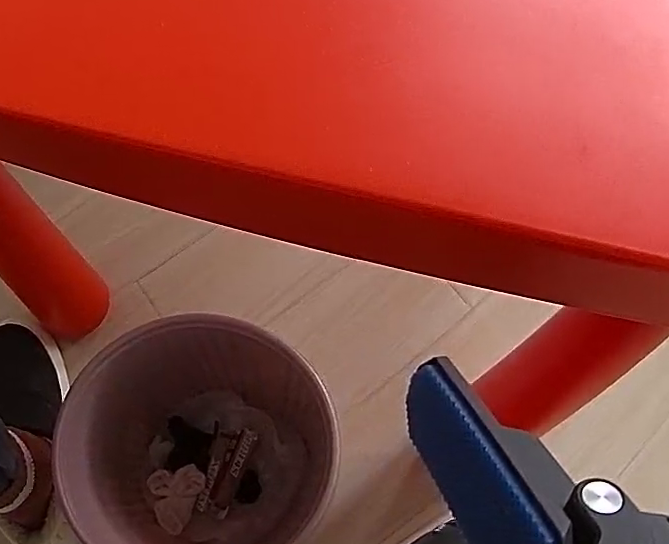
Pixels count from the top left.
Of the surface at (415, 392) and the surface at (83, 409), the one nearer the lens is the surface at (415, 392).
Of the surface at (272, 92) and the surface at (136, 511), the one nearer the lens is the surface at (272, 92).
Of the surface at (318, 428) and the surface at (652, 227), the one nearer the lens is the surface at (652, 227).
The camera is separated from the surface at (207, 377) by 57cm.
The distance of the surface at (207, 377) from the surface at (652, 227) is about 46cm.
The surface at (318, 428) lies at a distance from the surface at (136, 511) of about 21cm.
